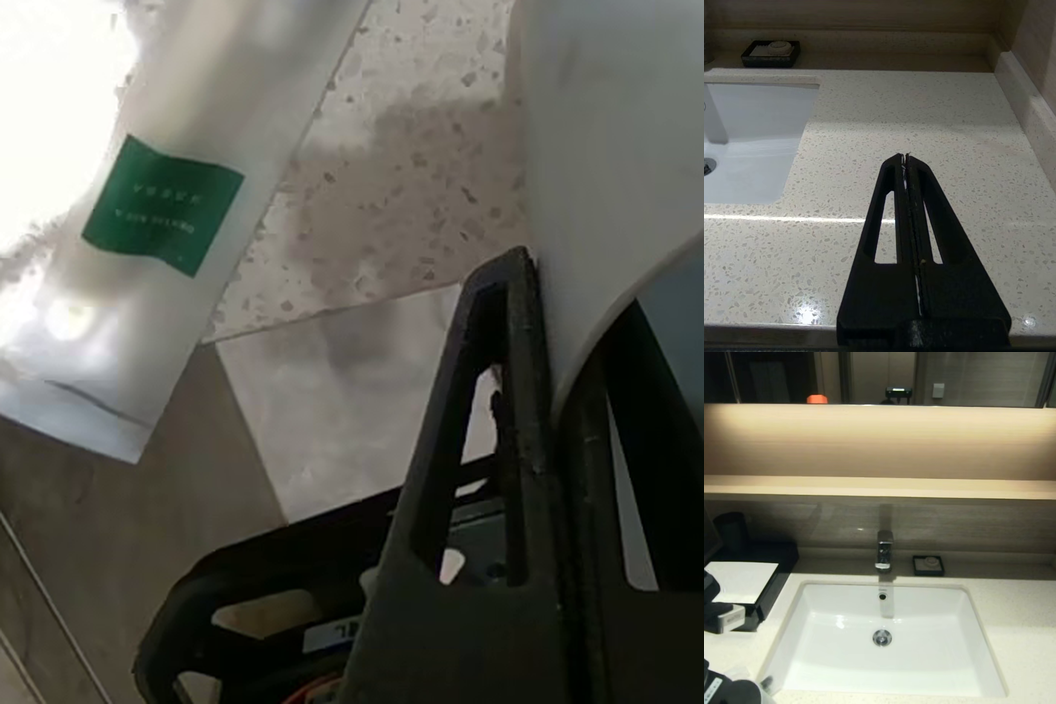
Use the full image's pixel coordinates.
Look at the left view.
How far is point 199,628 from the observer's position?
0.335m

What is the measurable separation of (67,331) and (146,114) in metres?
0.061

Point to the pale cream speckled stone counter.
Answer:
[382, 149]

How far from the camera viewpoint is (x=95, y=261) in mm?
237

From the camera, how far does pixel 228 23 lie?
206mm

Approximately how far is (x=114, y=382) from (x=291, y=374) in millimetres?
1148

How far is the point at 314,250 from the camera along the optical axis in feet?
0.800

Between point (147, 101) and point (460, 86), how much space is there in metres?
0.069

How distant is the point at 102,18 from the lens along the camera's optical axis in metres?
0.217

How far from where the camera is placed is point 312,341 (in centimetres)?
135.4

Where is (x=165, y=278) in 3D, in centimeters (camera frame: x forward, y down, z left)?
(23.8, -1.7, 4.4)

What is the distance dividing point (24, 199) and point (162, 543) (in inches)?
32.33

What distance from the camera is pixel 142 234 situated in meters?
0.231

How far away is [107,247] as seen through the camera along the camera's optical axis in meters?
0.232

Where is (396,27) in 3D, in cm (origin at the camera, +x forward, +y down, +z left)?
(21.8, -7.2, -1.0)
